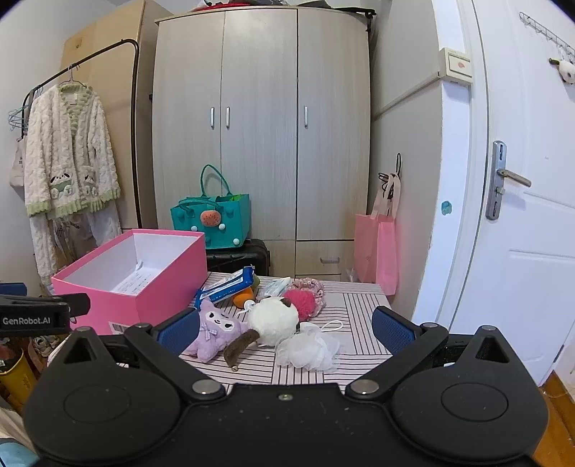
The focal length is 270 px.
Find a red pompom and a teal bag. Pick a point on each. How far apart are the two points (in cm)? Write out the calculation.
Red pompom: at (302, 299), depth ≈ 45.8 cm
Teal bag: at (224, 218), depth ≈ 107.7 cm
Gap in the image plane ≈ 35.1 cm
Depth gap = 107.7 - 45.8 = 61.9 cm
Straight-line distance = √(gap in the image plane² + depth gap²) = √(35.1² + 61.9²) = 71.2 cm
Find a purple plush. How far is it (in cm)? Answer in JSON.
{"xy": [218, 329], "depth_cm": 38.4}
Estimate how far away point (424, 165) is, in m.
0.676
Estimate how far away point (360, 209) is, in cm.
128.9
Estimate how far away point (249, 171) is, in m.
1.204
